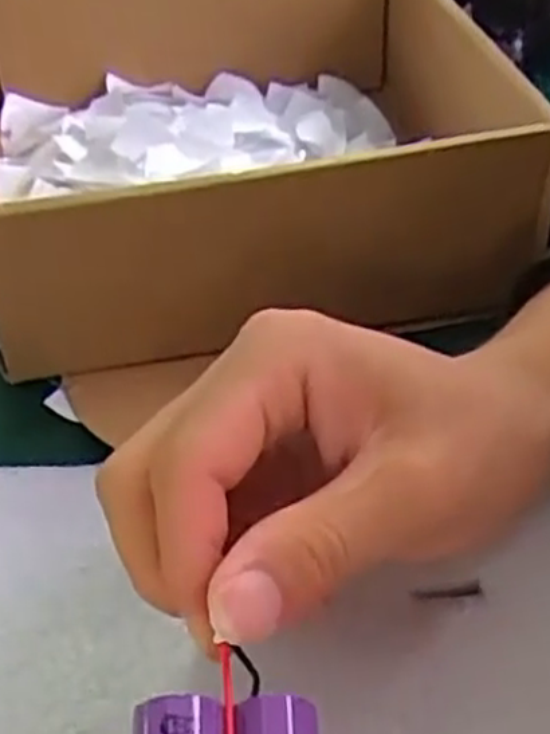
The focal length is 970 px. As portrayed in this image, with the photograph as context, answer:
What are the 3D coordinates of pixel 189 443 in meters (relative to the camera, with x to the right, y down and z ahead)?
(-0.018, 0.017, 0.208)

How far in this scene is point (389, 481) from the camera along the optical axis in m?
0.206

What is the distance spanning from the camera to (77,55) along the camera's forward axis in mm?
501

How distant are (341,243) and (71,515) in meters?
0.127

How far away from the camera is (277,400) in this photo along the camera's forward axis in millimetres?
212

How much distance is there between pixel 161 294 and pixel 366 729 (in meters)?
0.158

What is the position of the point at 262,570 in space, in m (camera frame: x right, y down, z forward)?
(-0.003, 0.041, 0.192)

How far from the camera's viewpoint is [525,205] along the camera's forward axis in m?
0.337

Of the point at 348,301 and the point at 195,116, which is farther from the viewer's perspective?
the point at 195,116

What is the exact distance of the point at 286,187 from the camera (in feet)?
1.018

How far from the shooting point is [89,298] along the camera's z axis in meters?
0.322

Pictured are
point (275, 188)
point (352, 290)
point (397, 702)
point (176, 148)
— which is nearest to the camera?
point (397, 702)

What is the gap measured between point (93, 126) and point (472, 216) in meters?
0.184

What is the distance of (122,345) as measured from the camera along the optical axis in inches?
13.38

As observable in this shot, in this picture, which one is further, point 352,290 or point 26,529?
point 352,290

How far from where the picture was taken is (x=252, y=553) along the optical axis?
19.4 centimetres

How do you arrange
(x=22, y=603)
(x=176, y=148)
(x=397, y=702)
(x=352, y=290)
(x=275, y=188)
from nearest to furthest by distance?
(x=397, y=702) → (x=22, y=603) → (x=275, y=188) → (x=352, y=290) → (x=176, y=148)

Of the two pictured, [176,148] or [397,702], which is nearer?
[397,702]

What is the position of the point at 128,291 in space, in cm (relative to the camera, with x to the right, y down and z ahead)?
(-4.8, -2.4, 32.2)

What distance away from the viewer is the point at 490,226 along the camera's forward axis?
1.115 feet

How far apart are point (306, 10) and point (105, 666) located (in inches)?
13.73

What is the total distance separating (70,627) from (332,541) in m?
0.098

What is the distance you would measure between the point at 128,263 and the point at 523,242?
5.50 inches
